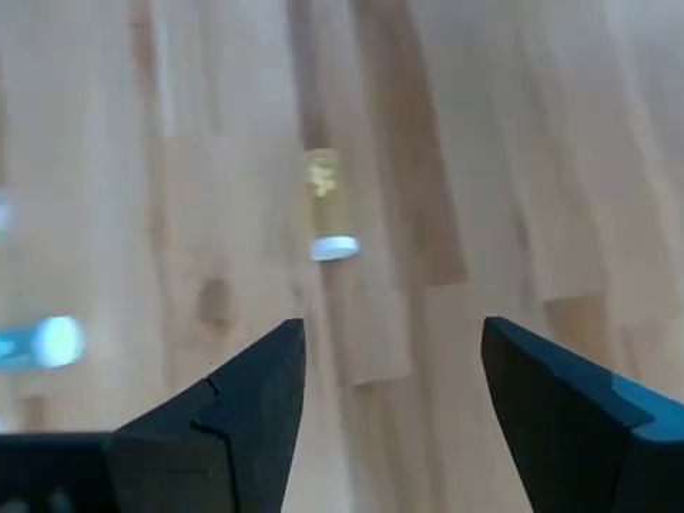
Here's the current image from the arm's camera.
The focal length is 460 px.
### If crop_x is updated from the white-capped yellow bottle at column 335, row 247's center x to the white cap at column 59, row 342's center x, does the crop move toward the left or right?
left

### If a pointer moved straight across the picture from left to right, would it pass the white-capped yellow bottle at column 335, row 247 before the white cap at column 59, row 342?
no

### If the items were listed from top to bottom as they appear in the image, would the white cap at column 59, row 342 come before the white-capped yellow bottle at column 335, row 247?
no

